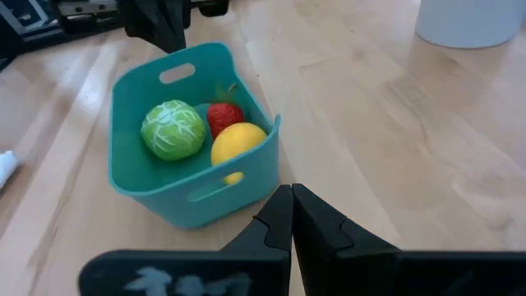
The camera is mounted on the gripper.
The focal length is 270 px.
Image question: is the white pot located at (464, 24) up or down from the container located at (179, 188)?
up
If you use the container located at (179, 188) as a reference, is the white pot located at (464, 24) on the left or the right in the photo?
right
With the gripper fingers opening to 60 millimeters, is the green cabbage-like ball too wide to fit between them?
no
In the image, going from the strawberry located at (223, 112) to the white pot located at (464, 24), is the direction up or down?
up
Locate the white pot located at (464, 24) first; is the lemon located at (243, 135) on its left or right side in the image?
left
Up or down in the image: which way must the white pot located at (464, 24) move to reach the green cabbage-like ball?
down
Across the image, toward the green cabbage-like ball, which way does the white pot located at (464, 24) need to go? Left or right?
left
